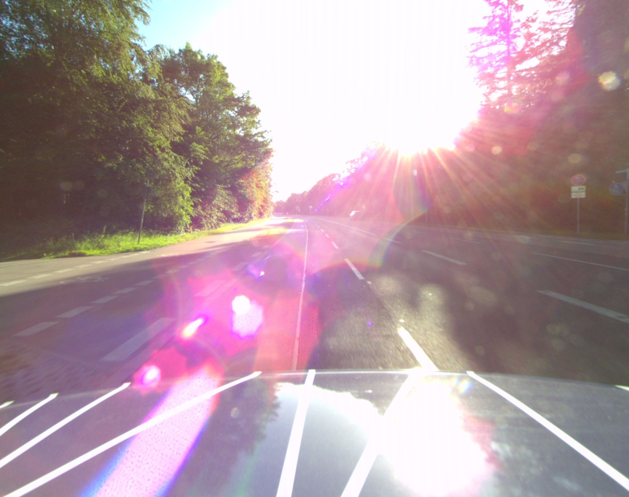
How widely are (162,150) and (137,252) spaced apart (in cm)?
1167

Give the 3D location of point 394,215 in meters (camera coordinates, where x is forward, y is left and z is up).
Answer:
(53.71, -13.85, 5.94)

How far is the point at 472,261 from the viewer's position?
9653mm

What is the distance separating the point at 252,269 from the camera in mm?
9634

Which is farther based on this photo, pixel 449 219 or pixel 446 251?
pixel 449 219

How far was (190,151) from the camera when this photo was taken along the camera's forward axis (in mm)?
23145

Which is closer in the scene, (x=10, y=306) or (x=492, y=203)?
(x=10, y=306)

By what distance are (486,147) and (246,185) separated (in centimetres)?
3129

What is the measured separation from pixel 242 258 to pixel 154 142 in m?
13.4

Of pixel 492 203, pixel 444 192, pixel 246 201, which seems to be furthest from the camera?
pixel 246 201

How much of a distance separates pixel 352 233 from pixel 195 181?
1229 cm

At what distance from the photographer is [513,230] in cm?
2243

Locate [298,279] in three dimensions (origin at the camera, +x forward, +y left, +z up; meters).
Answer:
(7.85, 0.41, -0.76)

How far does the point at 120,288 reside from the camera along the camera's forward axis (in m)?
7.16

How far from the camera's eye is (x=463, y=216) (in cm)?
3279

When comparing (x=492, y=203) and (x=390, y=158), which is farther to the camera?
(x=390, y=158)

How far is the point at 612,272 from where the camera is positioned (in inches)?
303

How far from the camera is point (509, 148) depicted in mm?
28143

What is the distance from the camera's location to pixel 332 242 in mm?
16592

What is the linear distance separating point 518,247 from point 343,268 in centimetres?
798

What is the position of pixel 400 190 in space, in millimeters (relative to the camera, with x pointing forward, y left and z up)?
(44722, -12582, 8600)

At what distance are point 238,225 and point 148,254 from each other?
24588 millimetres

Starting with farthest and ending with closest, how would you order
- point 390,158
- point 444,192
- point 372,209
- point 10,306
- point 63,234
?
point 372,209
point 390,158
point 444,192
point 63,234
point 10,306
